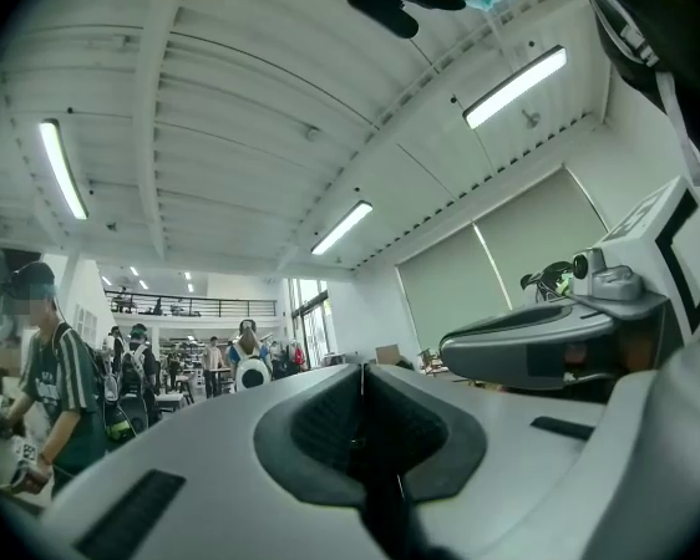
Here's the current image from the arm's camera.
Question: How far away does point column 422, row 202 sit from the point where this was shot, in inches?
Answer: 116.4 inches

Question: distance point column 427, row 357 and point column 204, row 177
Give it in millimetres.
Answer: 4530 millimetres

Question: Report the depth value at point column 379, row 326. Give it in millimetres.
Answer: 4456 millimetres

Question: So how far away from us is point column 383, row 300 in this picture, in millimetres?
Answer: 4386 millimetres

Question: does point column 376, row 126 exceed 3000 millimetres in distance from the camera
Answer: no

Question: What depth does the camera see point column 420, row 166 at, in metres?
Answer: 2.196 metres

